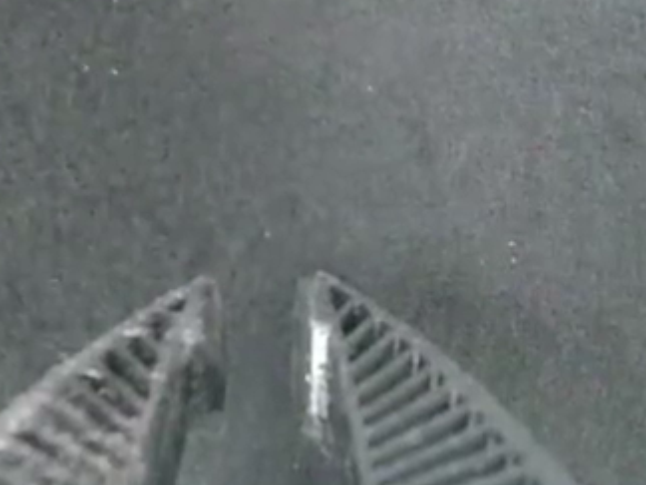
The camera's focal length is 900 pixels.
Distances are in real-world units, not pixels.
**Question:** How long would a straight line from point (561,410) to point (567,176) be? Tell me briefly.
**Answer:** Around 4.6 cm.

**Question:** What is the depth value of point (561,410)? Tell me briefly.
**Answer:** Depth: 17.5 cm.

**Question:** What is the depth value of point (505,160)? Tell me briefly.
**Answer:** Roughly 18.2 cm.

**Question:** How far off is point (505,160) from point (589,246)? Tell me briefly.
**Answer:** Around 2.4 cm, point to point.

**Question:** Is point (567,176) nearer the camera than point (120,272), or is it the reverse? Tell me briefly.
**Answer:** Point (120,272) is in front.

